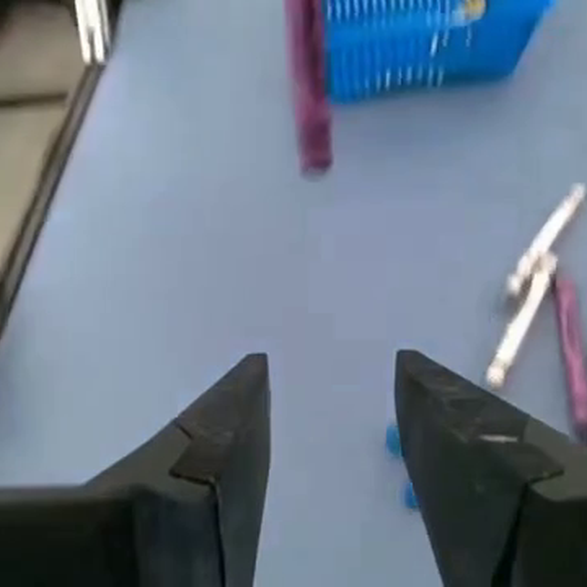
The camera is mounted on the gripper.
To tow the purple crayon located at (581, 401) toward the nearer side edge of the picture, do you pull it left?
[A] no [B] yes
A
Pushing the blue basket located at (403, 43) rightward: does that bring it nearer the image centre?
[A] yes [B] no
B
